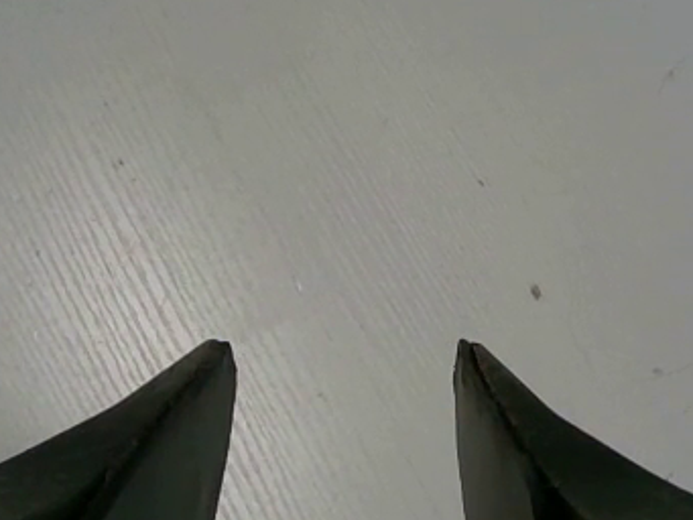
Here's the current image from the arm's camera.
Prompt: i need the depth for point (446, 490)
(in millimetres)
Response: 318 mm.

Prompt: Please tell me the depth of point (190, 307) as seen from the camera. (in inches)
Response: 11.9 in.

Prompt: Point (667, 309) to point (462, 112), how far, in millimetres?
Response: 140 mm.

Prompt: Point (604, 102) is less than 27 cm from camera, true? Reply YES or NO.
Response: NO.

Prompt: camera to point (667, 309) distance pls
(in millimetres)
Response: 384 mm.

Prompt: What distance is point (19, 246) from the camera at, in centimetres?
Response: 28.7 cm.

